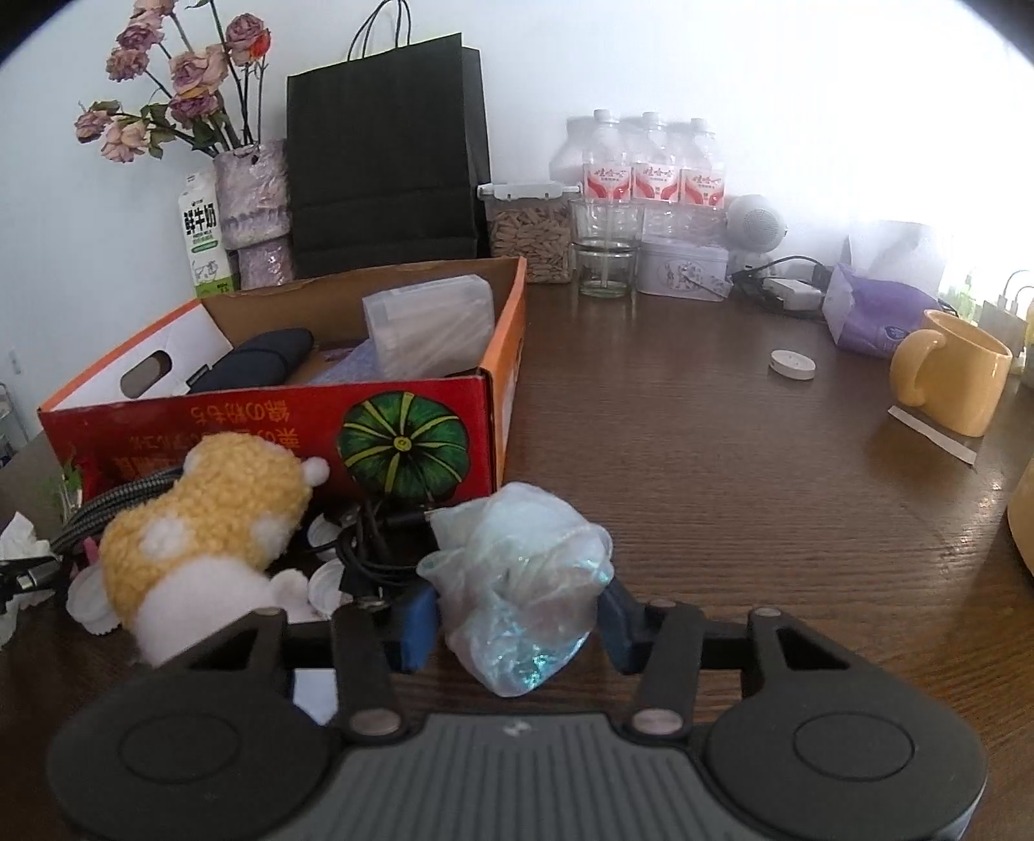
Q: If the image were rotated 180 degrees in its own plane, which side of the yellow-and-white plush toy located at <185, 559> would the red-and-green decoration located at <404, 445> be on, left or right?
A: left
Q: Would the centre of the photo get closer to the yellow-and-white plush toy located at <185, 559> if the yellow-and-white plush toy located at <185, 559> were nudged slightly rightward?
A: yes
